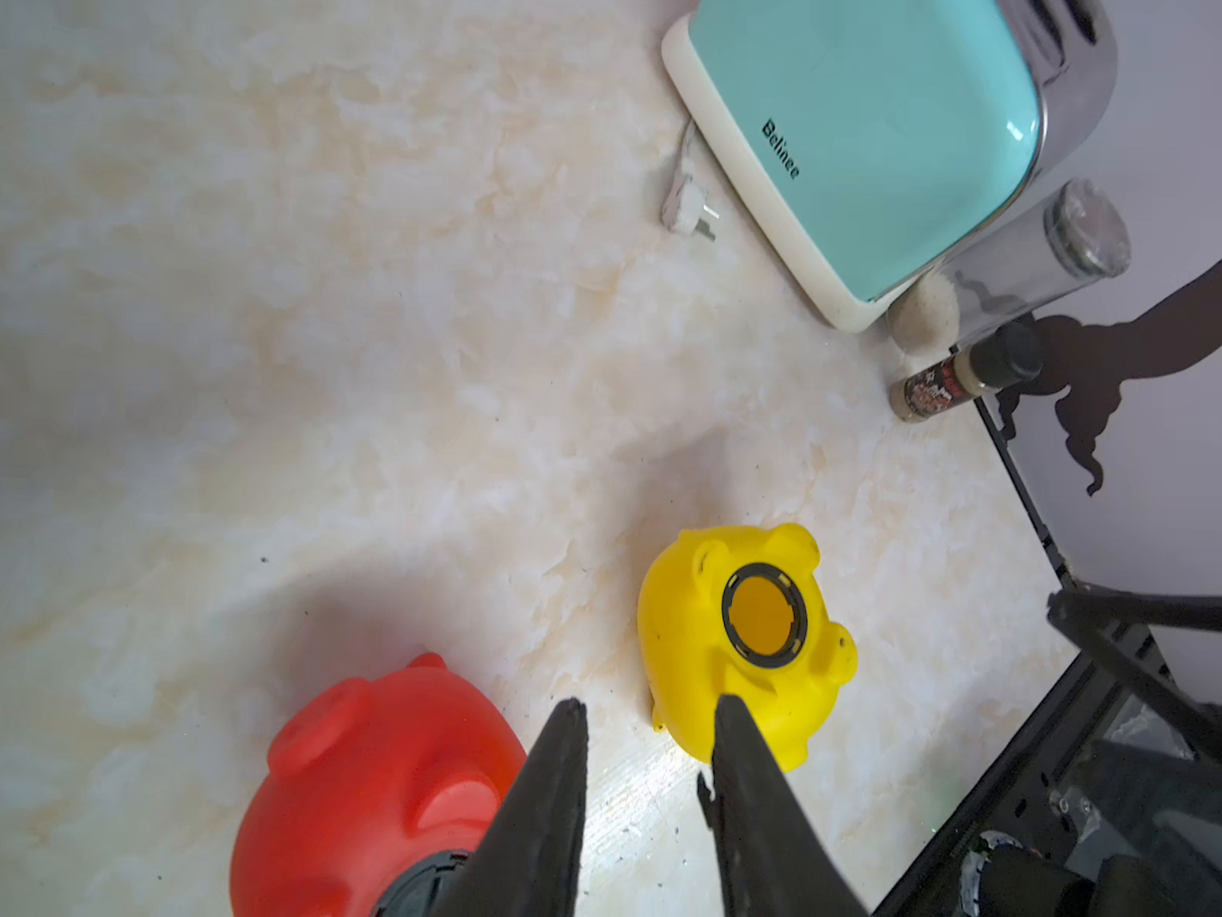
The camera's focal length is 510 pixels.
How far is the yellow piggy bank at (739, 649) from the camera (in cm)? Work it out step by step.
True size ≈ 10.2 cm
Edges: (644, 660), (852, 638)
Size in the image = sqrt((852 - 644)^2 + (660 - 638)^2) = 209 px
Distance from the camera = focal length * true size / size in the image = 510 * 10.2 / 209 = 24.9 cm
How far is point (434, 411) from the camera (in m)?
0.30
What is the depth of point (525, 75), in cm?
37.9
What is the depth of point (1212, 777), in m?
0.12
